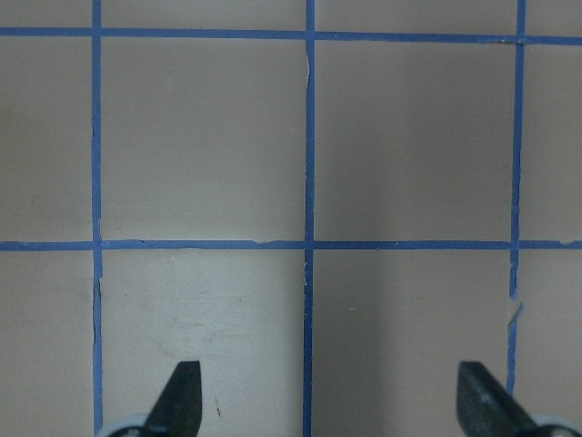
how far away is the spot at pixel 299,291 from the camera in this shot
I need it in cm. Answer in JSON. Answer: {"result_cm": 48.7}
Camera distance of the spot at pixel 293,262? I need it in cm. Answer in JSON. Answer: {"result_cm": 48.6}
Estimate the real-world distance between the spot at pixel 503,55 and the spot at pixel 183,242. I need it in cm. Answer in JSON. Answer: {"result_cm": 42.8}
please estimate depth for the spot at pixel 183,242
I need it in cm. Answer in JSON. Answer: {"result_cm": 48.2}
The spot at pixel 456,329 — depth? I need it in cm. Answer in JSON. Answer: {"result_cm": 49.4}
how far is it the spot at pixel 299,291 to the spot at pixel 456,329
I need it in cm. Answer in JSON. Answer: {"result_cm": 19.0}
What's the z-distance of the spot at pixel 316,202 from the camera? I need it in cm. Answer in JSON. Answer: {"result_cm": 48.6}
